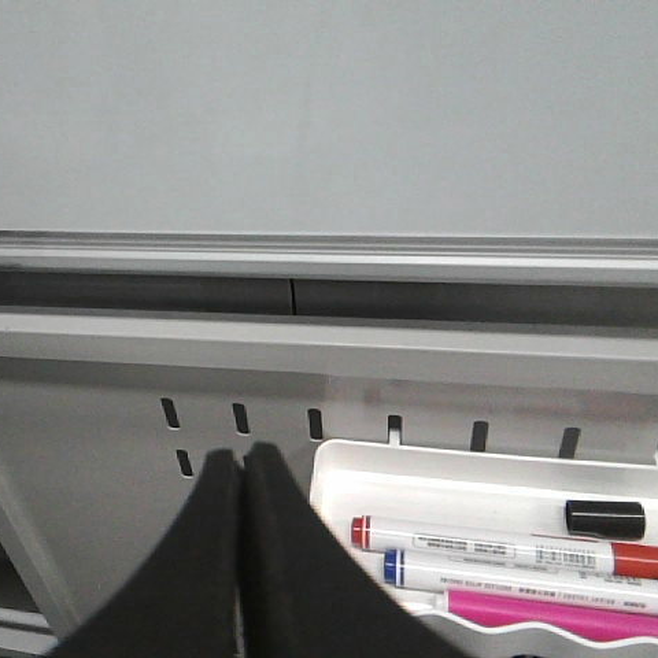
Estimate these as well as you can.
Could you figure out which of the red marker located at [518, 547] and the perforated panel is farther away?
perforated panel
The pink marker located at [573, 618] is how far from the camera (millimetres)? No need to be exact. Number only.
277
Let's figure out how wide the black cap is. Report lengths in millimetres. No need to be exact. Number only.
16
i need the depth for the white tray
Report lengths in millimetres. No need to be exact. Number only.
333
